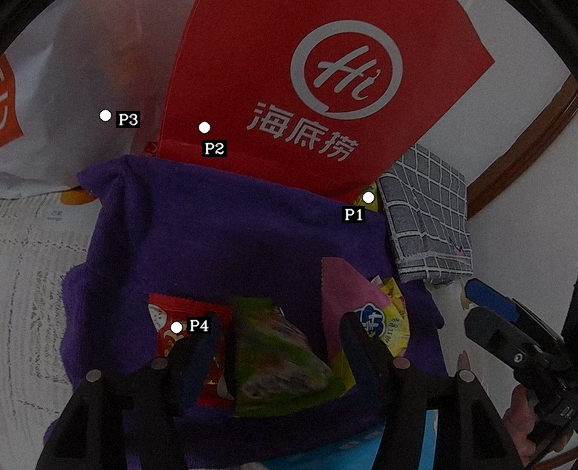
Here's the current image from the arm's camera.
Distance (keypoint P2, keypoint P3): 3.2 in.
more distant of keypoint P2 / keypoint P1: Keypoint P1.
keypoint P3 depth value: 4.7 in.
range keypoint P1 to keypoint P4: 10.2 in.
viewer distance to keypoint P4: 4.7 in.
